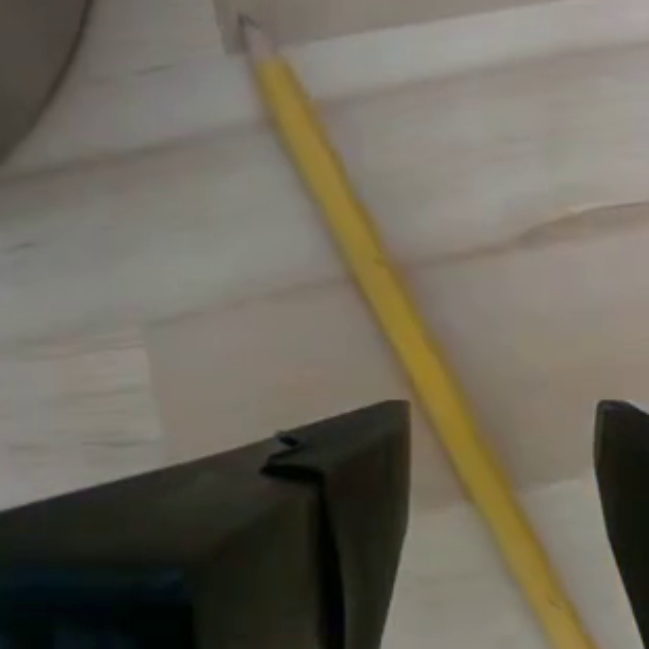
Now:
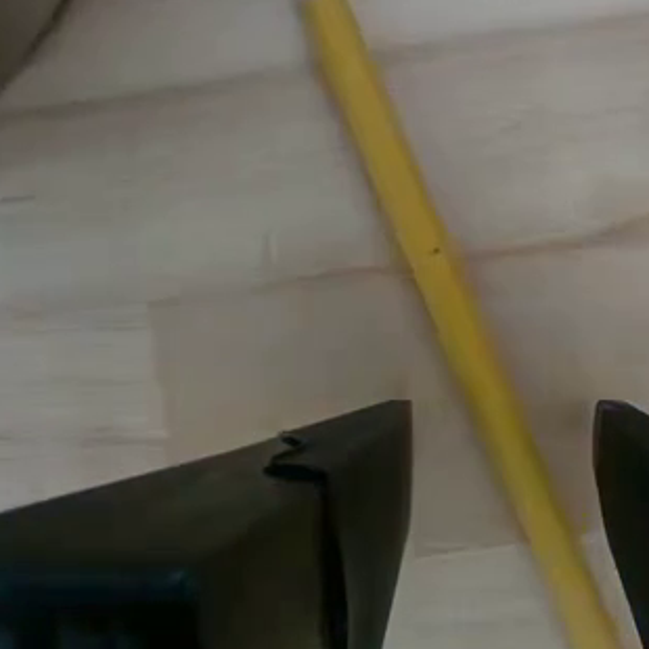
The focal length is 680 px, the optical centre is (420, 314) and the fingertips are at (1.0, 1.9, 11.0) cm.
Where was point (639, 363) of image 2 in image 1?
[561, 344]
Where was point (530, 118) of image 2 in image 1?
[447, 149]
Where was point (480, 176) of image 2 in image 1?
[409, 200]
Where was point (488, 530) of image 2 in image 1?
[437, 496]
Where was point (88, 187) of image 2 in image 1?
[83, 232]
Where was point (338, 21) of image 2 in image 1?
[283, 82]
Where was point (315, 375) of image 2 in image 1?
[286, 376]
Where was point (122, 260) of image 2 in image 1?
[116, 291]
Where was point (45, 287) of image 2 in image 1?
[51, 319]
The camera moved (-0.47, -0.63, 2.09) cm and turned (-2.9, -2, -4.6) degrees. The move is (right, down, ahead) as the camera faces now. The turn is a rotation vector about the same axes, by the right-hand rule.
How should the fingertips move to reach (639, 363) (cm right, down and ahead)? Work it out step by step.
Same point in image 1: (561, 344)
Lens distortion: small
Corrected for the turn = (561, 344) rotated by (2.9, 2, 4.6) degrees = (584, 322)
Shift in x = 584 - 639 = -55 px
Pixels from centre = 584 - 420 = 164 px
Depth = (focal length · move right - pixels from centre · move ahead) / shift = (680 · (-0.47) - 164 · 2.09) / (-55) = (-319.6 - 342.76) / (-55) = -662.36 / (-55) = 12.0 cm
Right of the camera = (x - centre x) · depth / focal length = (639 - 420) · 12.0 / 680 = 3.9 cm
Down from the camera = (y - centre y) · depth / focal length = (363 - 314) · 12.0 / 680 = 0.9 cm
From the fingertips = (right, down, depth) - fingertips = (3.9, 0.9, 12.0) - (1.0, 1.9, 11.0) = (2.9, -1.0, 1.0) cm
If I closed now, would that point be between the fingertips? maybe
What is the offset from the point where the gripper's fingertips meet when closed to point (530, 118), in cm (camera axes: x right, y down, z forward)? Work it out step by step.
Same point in image 1: (447, 149)
Lens distortion: small
Corrected for the turn = (447, 149) rotated by (2.9, 2, 4.6) degrees = (486, 115)
Shift in x = 486 - 530 = -44 px
Pixels from centre = 486 - 420 = 66 px
Depth = (focal length · move right - pixels from centre · move ahead) / shift = (680 · (-0.47) - 66 · 2.09) / (-44) = (-319.6 - 137.94) / (-44) = -457.54 / (-44) = 10.4 cm
Right of the camera = (x - centre x) · depth / focal length = (530 - 420) · 10.4 / 680 = 1.7 cm
Down from the camera = (y - centre y) · depth / focal length = (118 - 314) · 10.4 / 680 = -3.0 cm
From the fingertips = (right, down, depth) - fingertips = (1.7, -3.0, 10.4) - (1.0, 1.9, 11.0) = (0.7, -4.9, -0.6) cm
If I closed now, would that point be between the fingertips? no
